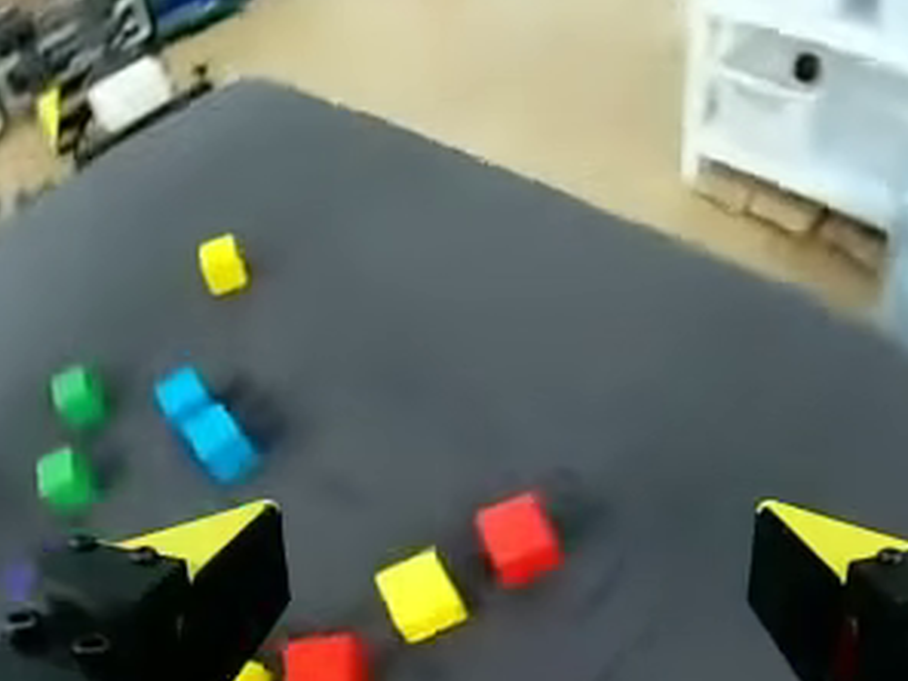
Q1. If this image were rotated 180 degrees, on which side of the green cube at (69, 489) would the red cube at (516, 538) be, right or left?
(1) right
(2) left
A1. 2

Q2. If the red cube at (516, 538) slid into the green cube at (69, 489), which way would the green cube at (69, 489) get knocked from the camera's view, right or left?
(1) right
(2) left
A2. 2

